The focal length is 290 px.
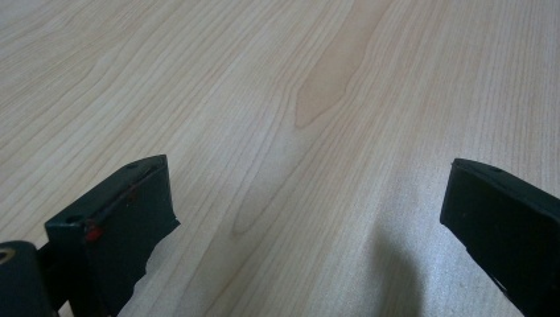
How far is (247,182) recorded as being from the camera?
126 mm

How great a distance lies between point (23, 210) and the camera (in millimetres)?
123

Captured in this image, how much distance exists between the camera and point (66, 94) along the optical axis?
15.8 cm

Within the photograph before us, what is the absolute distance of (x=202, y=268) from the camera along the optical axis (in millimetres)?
108

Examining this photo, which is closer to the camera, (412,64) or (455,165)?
(455,165)

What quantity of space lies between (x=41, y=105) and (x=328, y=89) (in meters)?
0.156

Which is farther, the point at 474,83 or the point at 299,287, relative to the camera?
the point at 474,83

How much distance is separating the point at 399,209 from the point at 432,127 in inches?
1.91

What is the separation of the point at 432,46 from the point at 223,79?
124 millimetres

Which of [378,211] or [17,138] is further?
[17,138]

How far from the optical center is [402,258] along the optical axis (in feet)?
0.354

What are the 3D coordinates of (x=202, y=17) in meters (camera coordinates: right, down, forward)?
(-0.052, -0.094, 0.191)

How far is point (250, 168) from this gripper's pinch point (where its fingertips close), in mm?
28

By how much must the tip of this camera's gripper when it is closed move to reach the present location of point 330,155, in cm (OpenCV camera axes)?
(1.4, -0.9, 1.9)

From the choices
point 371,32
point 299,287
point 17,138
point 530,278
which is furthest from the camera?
point 371,32

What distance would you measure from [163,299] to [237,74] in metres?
0.115

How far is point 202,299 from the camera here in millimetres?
103

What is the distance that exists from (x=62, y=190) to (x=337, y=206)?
4.78 inches

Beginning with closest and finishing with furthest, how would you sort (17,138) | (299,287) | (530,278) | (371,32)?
(530,278) → (299,287) → (17,138) → (371,32)

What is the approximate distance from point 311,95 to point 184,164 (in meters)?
0.073

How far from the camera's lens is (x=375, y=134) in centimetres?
13.7

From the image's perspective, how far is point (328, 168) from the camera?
0.129 meters

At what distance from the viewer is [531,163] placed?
12.7cm

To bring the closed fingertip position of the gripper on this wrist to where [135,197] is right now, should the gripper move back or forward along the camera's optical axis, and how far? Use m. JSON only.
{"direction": "back", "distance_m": 0.046}

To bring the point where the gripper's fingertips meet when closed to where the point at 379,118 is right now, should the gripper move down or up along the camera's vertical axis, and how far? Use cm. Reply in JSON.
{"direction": "up", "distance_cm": 2.8}

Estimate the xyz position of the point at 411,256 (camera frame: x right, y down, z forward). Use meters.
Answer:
(0.050, 0.037, 0.108)

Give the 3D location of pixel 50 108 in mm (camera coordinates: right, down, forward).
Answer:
(-123, -27, 153)
